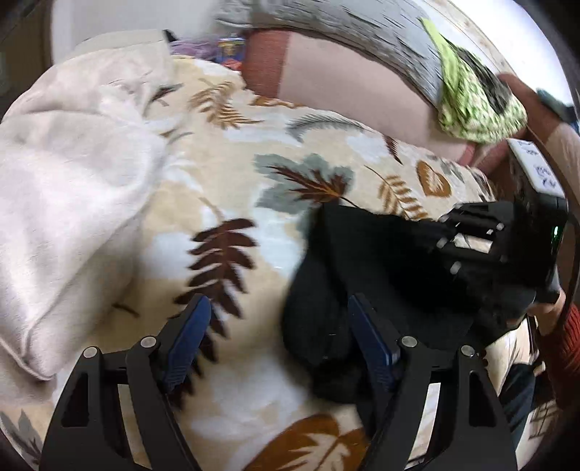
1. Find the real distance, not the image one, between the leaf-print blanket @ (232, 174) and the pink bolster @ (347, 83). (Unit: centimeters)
Roughly 39.4 centimeters
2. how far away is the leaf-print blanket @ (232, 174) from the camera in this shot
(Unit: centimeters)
Roughly 23.5 centimeters
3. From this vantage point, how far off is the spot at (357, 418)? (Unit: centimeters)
Roughly 13.2 centimeters
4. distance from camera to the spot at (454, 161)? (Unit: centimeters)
Roughly 53.7 centimeters
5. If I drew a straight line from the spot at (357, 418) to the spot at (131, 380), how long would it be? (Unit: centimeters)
Roughly 17.6 centimeters
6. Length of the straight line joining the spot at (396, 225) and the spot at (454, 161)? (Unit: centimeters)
Roughly 61.6 centimeters
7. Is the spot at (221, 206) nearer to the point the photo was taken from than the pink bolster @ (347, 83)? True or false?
True
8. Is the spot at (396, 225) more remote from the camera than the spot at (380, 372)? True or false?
True
